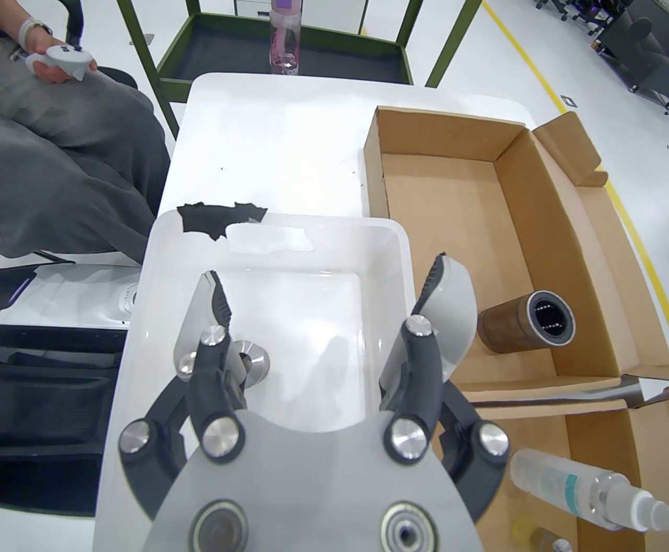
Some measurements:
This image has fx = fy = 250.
> What depth does the camera see the bin near 345,224 at (inches)?
8.0 in
> Is it pixel 516,26 or the boxes near 445,208 that's farther from the camera?
pixel 516,26
> Distance between the boxes near 445,208 and pixel 110,60 please
Answer in inches.
77.6 in
> Pixel 129,242 — depth (inches)?
18.6 in
> Judging from the image, how far is pixel 129,242 from the bin near 345,224 (inches)?
18.9 in
